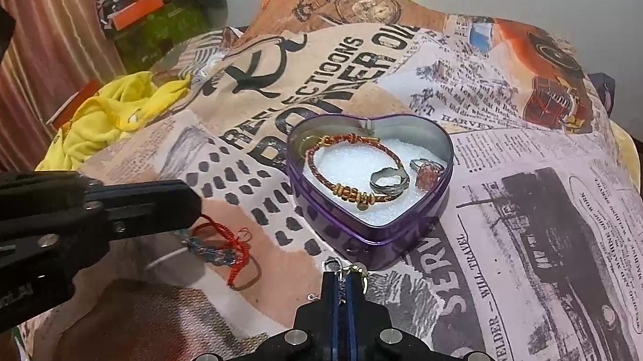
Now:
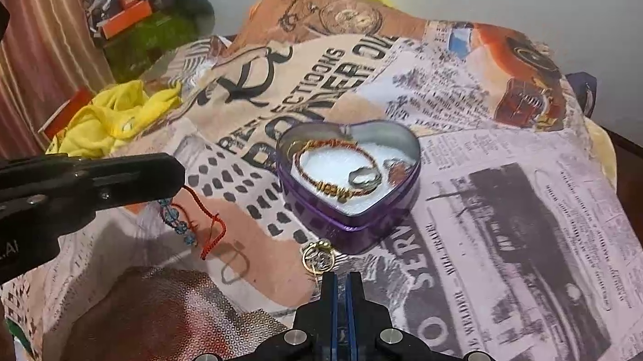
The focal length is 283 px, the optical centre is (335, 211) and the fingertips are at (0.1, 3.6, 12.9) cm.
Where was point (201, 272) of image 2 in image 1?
[196, 289]
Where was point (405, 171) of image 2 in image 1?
[435, 174]
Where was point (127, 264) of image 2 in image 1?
[114, 275]
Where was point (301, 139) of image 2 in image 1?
[315, 134]
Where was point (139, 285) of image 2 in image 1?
[128, 301]
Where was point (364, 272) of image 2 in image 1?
[387, 292]
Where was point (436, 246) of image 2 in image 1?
[469, 262]
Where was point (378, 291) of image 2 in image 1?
[403, 316]
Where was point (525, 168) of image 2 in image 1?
[560, 174]
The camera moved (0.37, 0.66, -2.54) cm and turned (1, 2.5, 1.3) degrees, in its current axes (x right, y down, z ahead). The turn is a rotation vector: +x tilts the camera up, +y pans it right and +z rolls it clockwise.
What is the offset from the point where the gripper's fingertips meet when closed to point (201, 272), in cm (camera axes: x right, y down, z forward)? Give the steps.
In image 1: (196, 289)
Lens distortion: too large to triangulate
Depth by eye ≈ 13.8 cm
Right of the camera ≈ -7.2 cm
Down from the camera ≈ 3.3 cm
Offset = (right, down, depth) - fingertips = (-7.2, 3.3, 13.8) - (0.1, 3.6, 12.9) = (-7.3, -0.3, 0.9) cm
Between the fingers? no
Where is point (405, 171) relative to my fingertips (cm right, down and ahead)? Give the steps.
In image 1: (435, 174)
Lens distortion: too large to triangulate
Depth by eye ≈ 17.4 cm
Right of the camera = (x - centre x) × depth / focal length = (405 - 335) × 17.4 / 283 = 4.3 cm
Down from the camera = (y - centre y) × depth / focal length = (171 - 211) × 17.4 / 283 = -2.5 cm
Offset = (right, down, depth) - fingertips = (4.3, -2.5, 17.4) - (0.1, 3.6, 12.9) = (4.2, -6.1, 4.5) cm
Between the fingers? no
